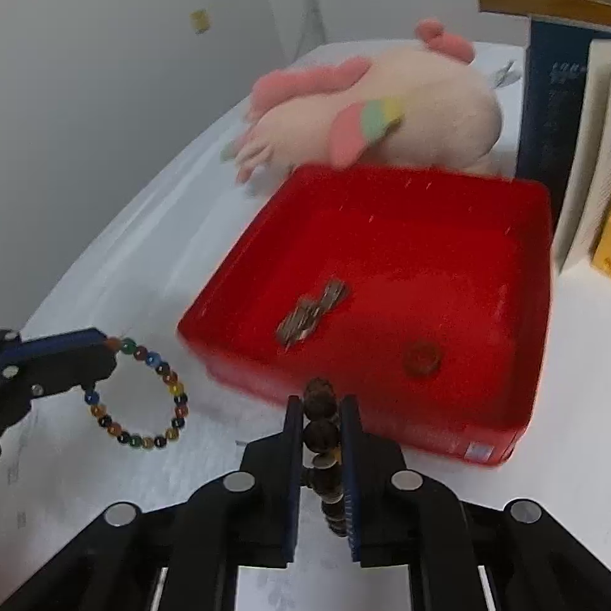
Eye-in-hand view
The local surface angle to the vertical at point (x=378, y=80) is 53°.
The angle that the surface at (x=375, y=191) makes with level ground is 87°.
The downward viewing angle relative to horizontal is 48°.
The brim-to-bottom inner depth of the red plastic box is 6 centimeters.
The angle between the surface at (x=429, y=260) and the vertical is 90°.
